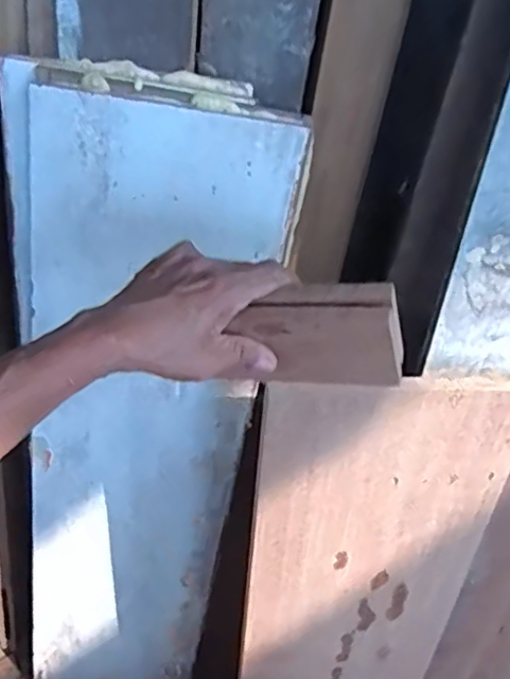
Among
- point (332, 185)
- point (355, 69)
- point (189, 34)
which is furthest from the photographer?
point (332, 185)

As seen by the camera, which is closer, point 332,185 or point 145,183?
point 145,183

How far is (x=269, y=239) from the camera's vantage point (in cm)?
68.3

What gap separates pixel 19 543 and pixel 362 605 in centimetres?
64.8

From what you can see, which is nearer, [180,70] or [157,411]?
[180,70]

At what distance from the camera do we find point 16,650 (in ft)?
3.774

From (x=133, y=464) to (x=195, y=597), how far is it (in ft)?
1.010

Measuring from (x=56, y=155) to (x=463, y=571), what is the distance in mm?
682

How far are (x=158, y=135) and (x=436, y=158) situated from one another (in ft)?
1.058

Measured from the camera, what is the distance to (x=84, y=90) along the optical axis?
61.1 centimetres

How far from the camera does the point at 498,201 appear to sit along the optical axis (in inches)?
23.03

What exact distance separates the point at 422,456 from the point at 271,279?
1.039 feet

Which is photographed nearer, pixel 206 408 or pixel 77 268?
pixel 77 268

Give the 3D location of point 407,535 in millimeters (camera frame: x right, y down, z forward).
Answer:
(182, 234, 722)

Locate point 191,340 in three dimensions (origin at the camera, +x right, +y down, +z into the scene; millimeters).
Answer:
(-44, 1, 428)

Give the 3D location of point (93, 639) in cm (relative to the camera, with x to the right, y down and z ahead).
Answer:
(-28.4, 52.9, 104.6)

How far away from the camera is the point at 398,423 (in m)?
0.627

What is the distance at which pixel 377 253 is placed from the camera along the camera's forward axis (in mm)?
928

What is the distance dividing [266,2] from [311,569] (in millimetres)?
627

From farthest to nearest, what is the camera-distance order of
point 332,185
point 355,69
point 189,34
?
point 332,185, point 355,69, point 189,34

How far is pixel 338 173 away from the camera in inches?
30.50

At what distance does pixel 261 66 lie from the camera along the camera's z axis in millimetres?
688

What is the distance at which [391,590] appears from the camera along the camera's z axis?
773 mm
